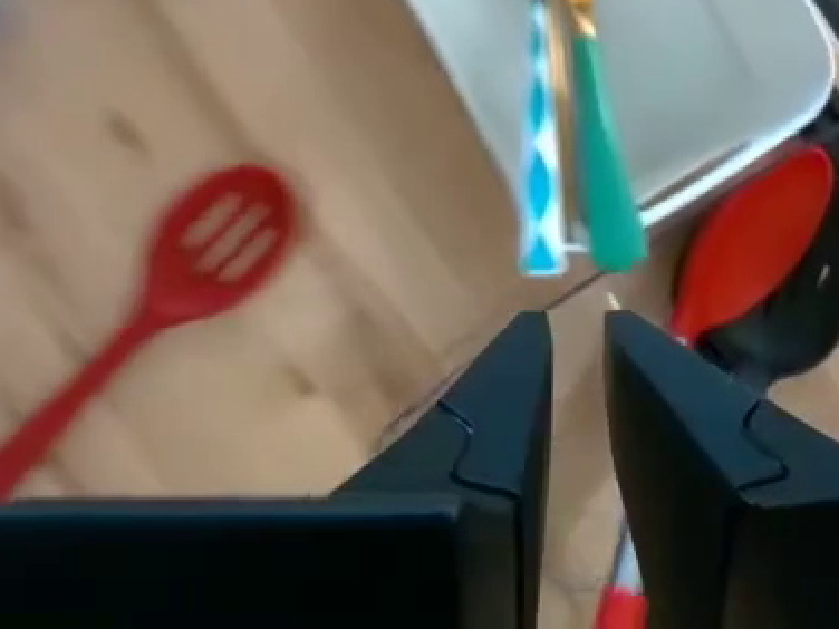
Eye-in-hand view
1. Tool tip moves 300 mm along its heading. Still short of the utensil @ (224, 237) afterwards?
no
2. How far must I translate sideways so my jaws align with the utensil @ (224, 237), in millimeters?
left 151 mm
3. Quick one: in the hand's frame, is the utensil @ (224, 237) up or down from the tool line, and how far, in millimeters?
down 70 mm
